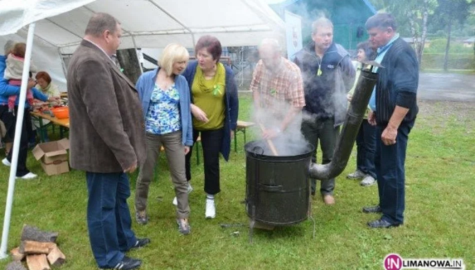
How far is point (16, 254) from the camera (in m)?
3.027
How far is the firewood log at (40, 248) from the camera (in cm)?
304.9
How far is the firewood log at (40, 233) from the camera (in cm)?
320.9
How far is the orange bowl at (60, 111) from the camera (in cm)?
563.3
